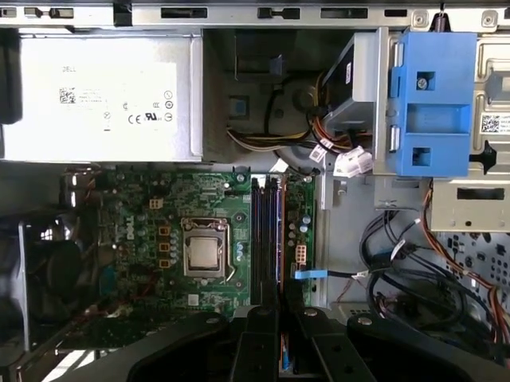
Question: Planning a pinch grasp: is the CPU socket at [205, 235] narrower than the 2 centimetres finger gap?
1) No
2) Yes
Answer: 1

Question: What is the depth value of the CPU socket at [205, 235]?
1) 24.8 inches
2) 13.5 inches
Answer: 2

